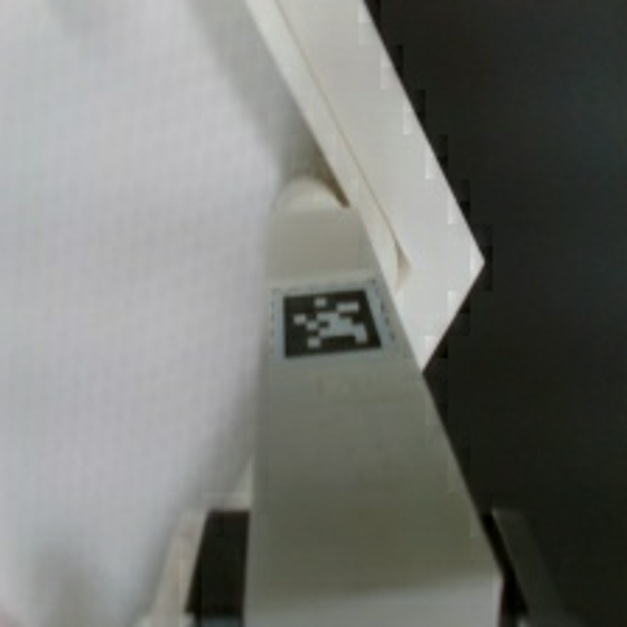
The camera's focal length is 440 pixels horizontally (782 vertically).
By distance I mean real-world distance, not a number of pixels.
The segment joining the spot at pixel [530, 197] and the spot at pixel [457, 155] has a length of 3.7 centimetres.
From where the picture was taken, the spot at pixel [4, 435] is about 18.3 centimetres away.
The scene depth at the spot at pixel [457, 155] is 19.1 centimetres.
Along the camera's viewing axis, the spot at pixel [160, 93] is 17.0 centimetres out.
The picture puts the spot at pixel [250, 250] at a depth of 18.5 centimetres.
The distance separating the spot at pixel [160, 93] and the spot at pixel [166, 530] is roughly 10.6 centimetres.
